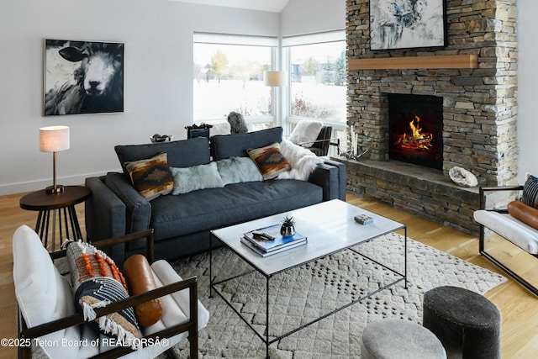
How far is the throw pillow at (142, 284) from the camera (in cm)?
197.8
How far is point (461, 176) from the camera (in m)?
3.967
